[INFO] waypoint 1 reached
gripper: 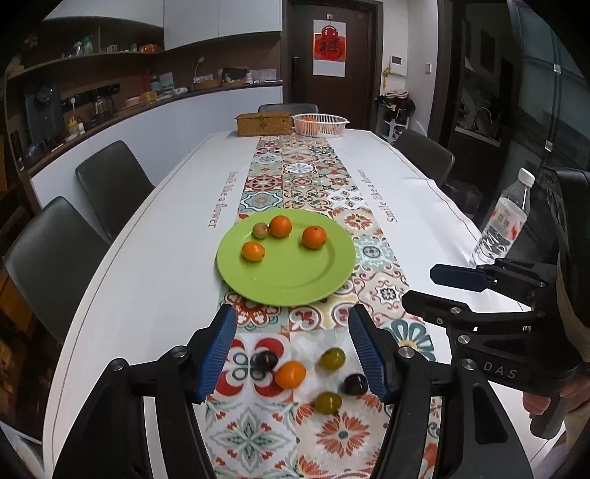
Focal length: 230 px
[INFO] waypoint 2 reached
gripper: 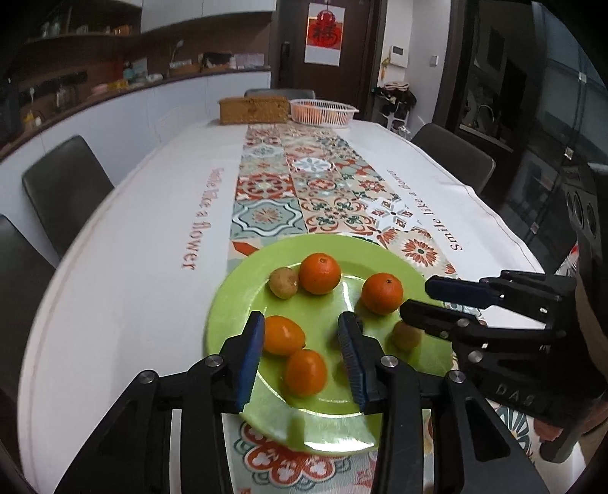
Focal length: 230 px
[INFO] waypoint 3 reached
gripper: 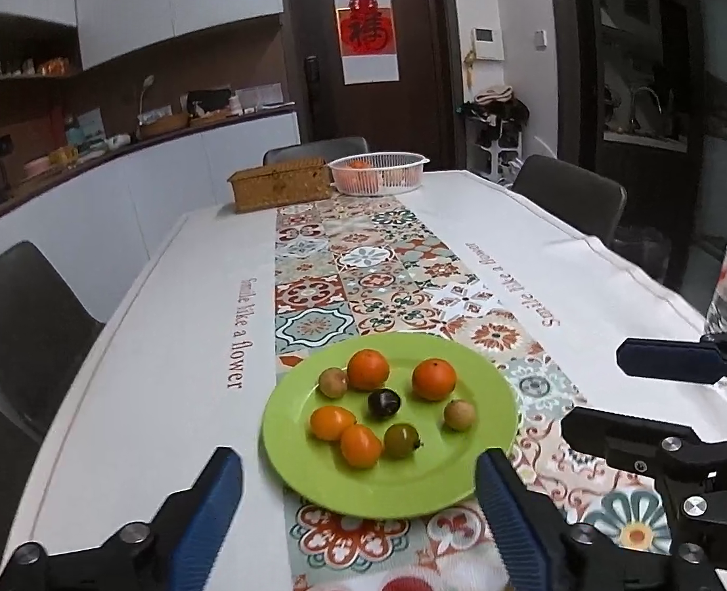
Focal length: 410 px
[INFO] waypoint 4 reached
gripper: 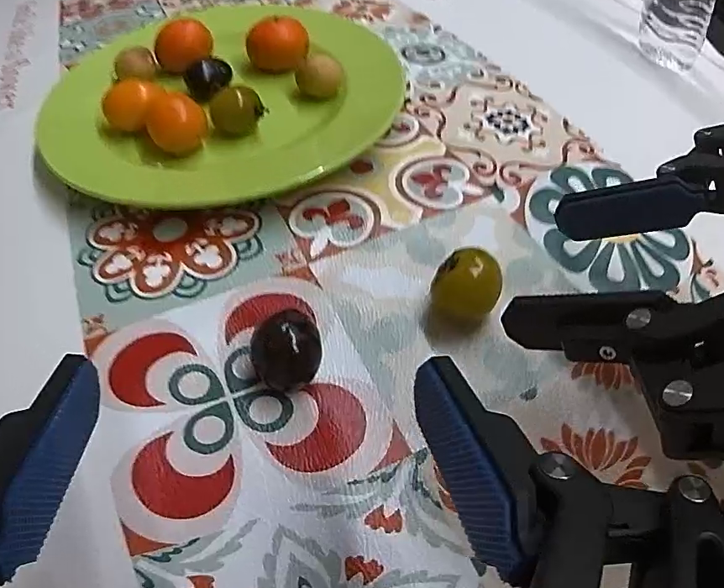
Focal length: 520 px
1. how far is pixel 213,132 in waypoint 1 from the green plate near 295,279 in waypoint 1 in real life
190.9 centimetres.
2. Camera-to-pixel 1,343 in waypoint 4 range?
18.2 centimetres.
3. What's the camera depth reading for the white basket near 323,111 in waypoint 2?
70.6 centimetres.
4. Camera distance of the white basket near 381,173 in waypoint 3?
96.6 centimetres.
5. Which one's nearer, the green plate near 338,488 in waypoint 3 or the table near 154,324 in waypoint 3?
The green plate.
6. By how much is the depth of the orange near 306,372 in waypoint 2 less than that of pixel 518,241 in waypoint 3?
54.6 centimetres.
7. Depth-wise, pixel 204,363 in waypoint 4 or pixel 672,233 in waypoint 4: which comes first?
Pixel 204,363 in waypoint 4.
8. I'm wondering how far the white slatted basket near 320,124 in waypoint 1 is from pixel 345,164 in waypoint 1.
35.2 centimetres.
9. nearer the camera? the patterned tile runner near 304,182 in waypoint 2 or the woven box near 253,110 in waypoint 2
The patterned tile runner.
